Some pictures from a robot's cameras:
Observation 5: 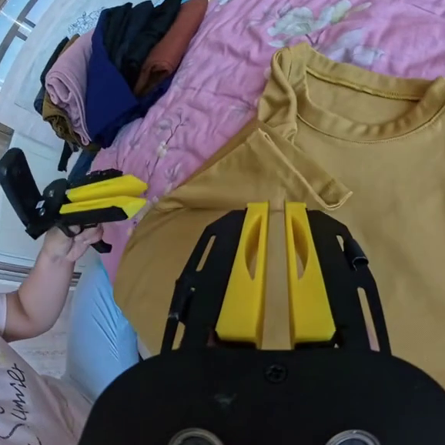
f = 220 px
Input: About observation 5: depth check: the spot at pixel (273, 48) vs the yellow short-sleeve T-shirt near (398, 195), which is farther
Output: The farther one is the spot at pixel (273, 48).
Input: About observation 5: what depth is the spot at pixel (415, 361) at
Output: Approximately 10.9 centimeters.
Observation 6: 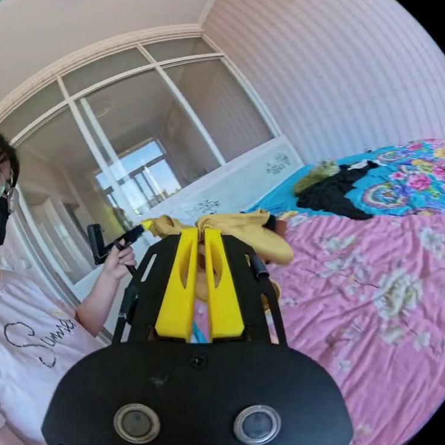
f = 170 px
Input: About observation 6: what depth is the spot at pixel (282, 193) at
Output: Somewhere near 149.1 centimeters.
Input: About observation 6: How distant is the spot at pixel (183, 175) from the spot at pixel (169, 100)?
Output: ~80.1 centimeters
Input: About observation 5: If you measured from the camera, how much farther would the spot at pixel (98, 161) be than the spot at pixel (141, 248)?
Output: It's 22.1 centimeters deeper.
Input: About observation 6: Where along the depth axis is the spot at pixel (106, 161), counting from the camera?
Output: The depth is 113.7 centimeters.
